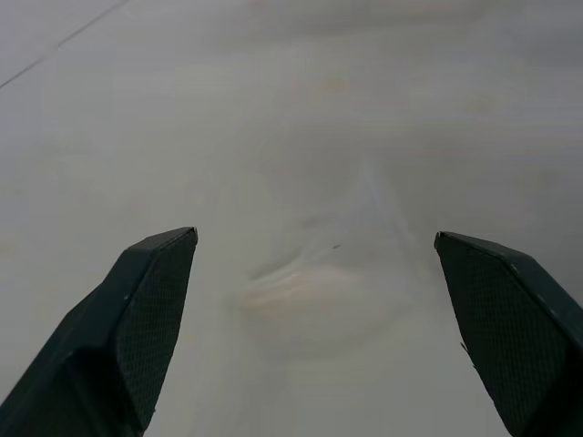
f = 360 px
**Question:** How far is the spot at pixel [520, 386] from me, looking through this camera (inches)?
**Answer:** 2.6 inches.

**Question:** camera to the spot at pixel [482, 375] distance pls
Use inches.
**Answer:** 3.0 inches.

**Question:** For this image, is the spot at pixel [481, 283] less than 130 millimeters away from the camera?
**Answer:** Yes.

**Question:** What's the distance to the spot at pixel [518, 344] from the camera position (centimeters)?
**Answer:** 6.6 centimeters.

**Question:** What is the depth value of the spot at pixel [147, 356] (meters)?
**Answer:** 0.066 meters.

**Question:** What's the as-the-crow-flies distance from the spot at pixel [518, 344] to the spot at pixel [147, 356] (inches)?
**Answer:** 2.8 inches.

